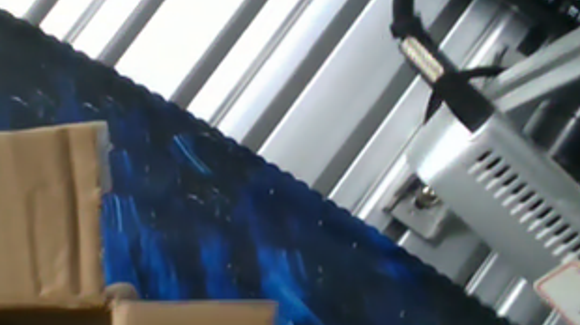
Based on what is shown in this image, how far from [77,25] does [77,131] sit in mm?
187

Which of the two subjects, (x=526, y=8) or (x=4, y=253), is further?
(x=526, y=8)

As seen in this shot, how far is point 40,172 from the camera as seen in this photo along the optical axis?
23.2cm

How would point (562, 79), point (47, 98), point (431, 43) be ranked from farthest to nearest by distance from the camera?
point (47, 98) → point (562, 79) → point (431, 43)

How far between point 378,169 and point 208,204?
84 mm

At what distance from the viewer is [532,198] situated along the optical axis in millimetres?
222

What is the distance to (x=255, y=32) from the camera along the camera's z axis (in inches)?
16.31

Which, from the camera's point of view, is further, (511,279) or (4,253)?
(511,279)

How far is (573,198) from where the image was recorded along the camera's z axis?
224 millimetres

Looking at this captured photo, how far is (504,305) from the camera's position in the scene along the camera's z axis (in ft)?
1.35

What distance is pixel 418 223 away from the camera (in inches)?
15.98

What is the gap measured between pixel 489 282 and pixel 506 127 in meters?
0.20

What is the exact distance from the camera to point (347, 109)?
1.358 ft

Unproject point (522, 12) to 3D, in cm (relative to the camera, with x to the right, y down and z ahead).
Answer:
(11.2, -7.2, 42.5)

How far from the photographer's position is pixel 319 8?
16.51 inches

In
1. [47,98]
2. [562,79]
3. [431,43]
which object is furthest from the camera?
[47,98]

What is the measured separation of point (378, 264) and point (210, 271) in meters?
0.08

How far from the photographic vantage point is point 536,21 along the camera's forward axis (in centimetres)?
42.3

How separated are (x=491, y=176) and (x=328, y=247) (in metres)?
0.19

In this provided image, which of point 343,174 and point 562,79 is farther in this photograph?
point 343,174

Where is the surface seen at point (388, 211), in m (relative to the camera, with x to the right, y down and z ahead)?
(0.047, 0.024, 0.408)

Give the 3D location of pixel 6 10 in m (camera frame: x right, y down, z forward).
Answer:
(-0.132, -0.071, 0.390)

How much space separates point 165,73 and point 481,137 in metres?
0.22
